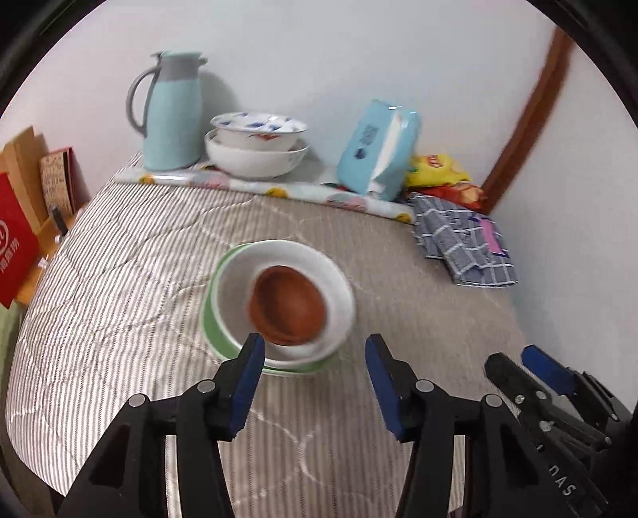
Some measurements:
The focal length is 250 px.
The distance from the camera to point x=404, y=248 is 0.413 m.
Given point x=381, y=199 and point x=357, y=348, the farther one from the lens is point x=381, y=199.
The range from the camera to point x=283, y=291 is 0.225 m.
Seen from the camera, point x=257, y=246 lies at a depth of 0.224 m.
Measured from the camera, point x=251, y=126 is 0.430 m away.
